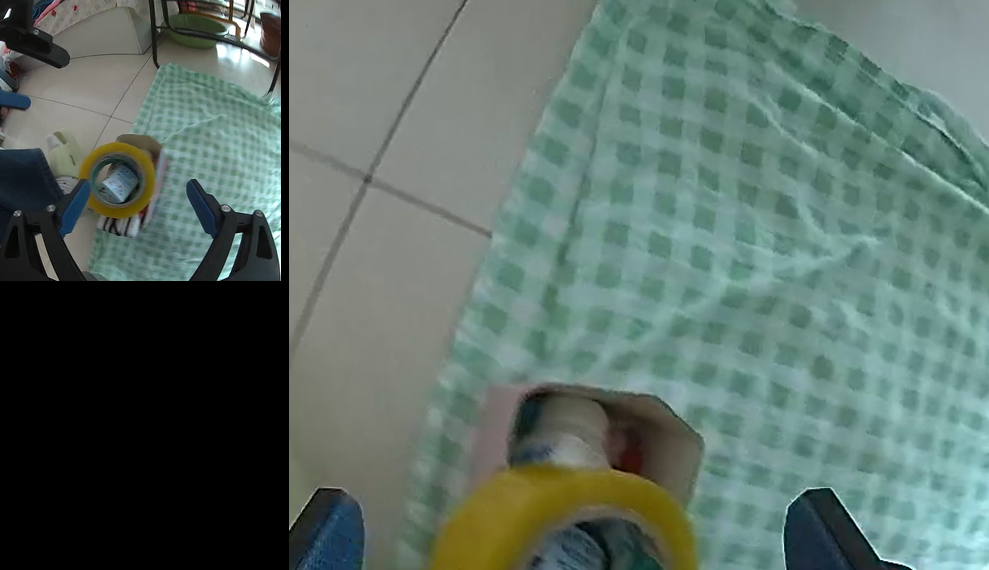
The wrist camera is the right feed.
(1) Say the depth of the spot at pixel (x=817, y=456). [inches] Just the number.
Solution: 17.6
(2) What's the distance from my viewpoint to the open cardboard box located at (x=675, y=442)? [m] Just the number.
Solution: 0.315
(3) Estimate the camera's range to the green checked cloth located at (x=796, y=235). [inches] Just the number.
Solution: 18.0
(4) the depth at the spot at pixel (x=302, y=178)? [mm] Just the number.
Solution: 367
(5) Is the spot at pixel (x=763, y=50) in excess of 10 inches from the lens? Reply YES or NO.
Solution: YES
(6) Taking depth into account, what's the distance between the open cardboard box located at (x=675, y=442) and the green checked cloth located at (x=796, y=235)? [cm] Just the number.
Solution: 20.2
